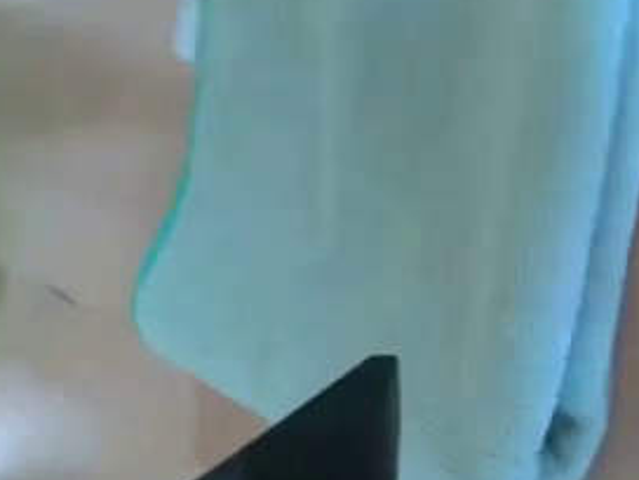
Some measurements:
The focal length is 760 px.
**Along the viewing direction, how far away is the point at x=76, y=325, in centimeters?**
40.1cm, roughly.

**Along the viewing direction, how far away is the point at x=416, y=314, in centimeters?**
21.5cm, roughly.

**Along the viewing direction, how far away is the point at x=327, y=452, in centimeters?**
7.2cm, roughly.

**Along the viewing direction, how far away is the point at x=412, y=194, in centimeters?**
21.9cm, roughly.

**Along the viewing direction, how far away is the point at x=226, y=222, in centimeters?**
28.8cm, roughly.

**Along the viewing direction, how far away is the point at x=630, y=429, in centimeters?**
17.1cm, roughly.

